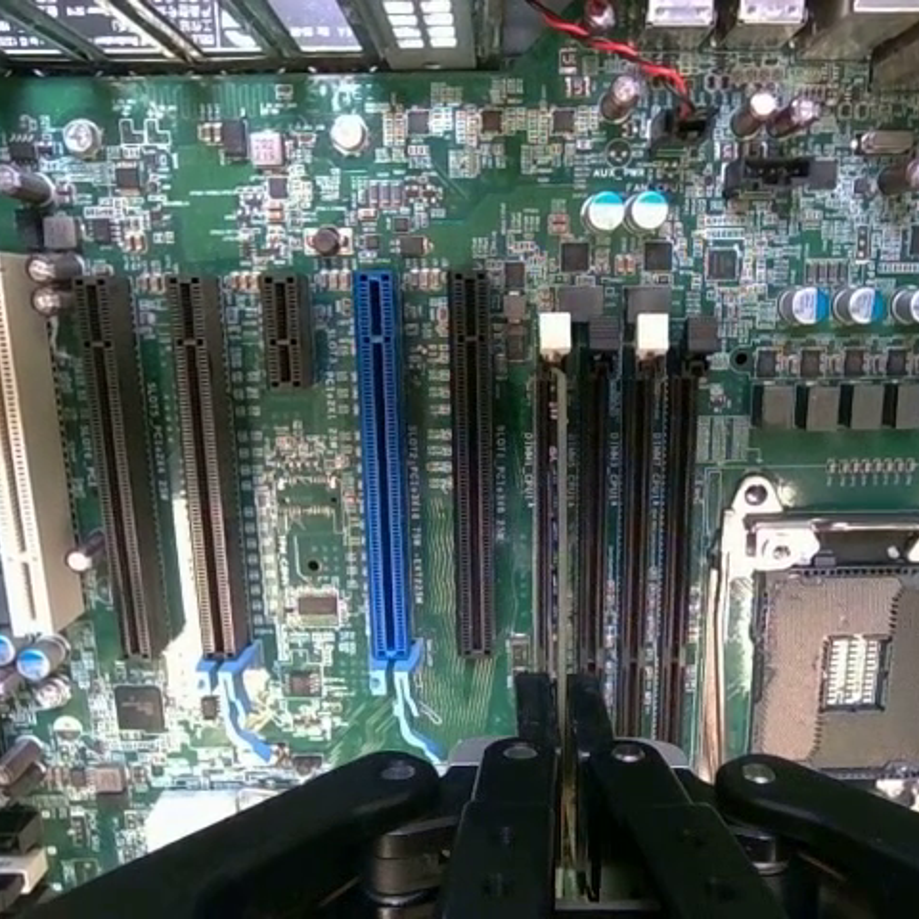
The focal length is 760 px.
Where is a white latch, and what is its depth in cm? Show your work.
Pixel: (554, 337)
Edge pixels: (555, 313), (555, 360)
Span in pixels = 360 − 313 = 47 px
Physical span ≈ 1.0 cm
Distance from the camera = focal length × physical span / span in pixels = 760 × 1.0 / 47 = 16.2 cm
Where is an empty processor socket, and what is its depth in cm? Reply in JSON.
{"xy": [854, 661], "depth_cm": 19.1}
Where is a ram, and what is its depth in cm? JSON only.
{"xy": [550, 538], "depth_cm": 18.3}
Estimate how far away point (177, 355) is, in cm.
16.7
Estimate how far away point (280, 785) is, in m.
0.198
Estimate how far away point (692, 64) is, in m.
0.162
